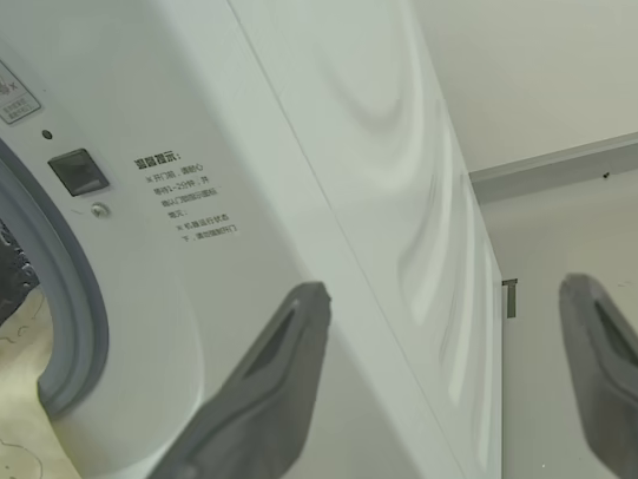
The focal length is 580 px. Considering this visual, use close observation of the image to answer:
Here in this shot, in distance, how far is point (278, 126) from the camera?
0.29 m

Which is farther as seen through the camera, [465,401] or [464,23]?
[464,23]

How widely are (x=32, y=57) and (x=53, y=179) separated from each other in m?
0.08

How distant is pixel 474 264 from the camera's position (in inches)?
24.03

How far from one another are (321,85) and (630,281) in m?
0.53

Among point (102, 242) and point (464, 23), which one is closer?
point (102, 242)

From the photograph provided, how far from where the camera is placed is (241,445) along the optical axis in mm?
76

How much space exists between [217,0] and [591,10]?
23.72 inches

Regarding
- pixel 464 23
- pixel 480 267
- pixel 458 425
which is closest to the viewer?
pixel 458 425

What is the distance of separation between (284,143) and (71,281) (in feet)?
0.51

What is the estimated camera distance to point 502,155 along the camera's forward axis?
82.2 cm

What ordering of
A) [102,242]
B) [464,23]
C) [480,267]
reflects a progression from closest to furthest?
[102,242]
[480,267]
[464,23]

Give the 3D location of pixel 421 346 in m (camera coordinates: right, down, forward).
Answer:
(0.072, 0.076, 0.413)

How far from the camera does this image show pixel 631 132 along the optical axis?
76.1 centimetres

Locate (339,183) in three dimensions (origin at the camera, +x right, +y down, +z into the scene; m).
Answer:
(0.011, -0.033, 0.338)

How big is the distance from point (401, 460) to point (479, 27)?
57.5 cm

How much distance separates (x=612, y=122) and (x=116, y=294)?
0.69m

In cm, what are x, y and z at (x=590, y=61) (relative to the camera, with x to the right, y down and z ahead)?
(35.9, -24.1, 71.9)

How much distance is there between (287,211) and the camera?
282 mm

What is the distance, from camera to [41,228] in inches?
13.45

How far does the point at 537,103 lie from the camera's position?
2.517 feet

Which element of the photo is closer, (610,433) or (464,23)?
(610,433)

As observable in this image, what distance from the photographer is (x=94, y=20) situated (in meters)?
0.24
